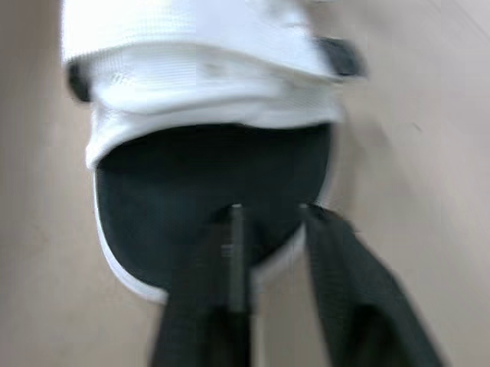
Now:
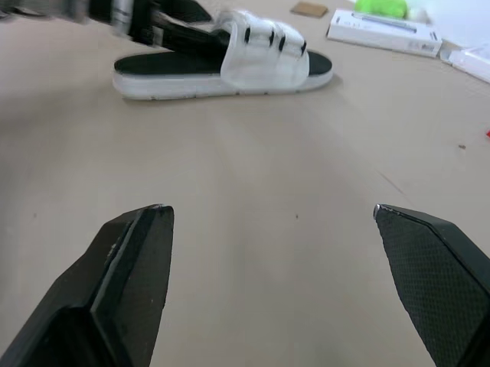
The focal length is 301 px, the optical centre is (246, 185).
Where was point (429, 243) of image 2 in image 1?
on the gripper
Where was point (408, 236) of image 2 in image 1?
on the gripper
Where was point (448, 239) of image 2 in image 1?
on the gripper
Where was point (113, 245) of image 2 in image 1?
on the gripper
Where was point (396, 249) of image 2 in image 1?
on the gripper
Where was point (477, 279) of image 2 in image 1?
on the gripper
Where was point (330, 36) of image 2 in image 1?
out of view
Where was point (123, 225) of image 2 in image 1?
on the gripper
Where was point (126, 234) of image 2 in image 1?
on the gripper
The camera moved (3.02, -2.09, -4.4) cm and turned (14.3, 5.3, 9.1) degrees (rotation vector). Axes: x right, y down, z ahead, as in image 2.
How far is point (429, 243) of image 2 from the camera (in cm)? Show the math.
In image 1: it moves with the camera, so can't triangulate
Estimated depth ≈ 7.3 cm
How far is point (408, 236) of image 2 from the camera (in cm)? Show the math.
In image 1: it moves with the camera, so can't triangulate
Estimated depth ≈ 8.2 cm
